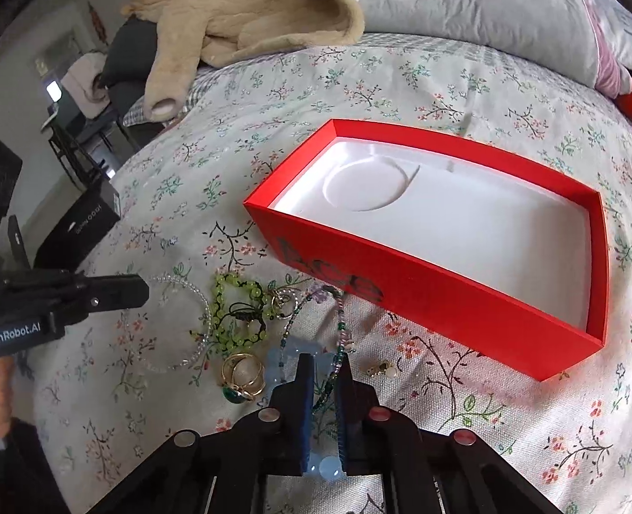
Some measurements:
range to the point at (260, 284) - 177mm.
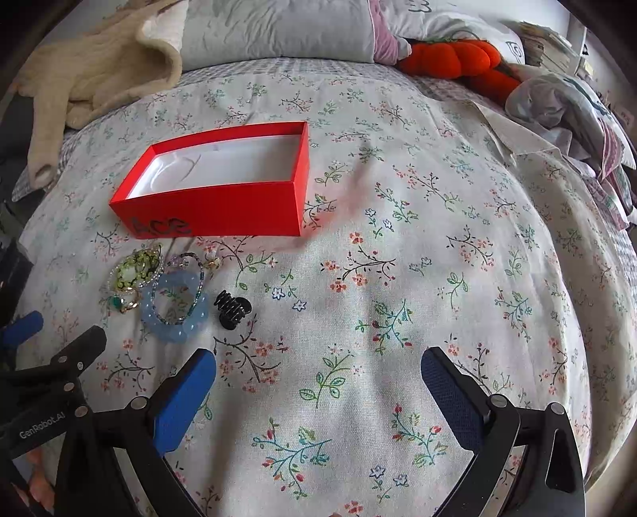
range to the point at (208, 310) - 164mm.
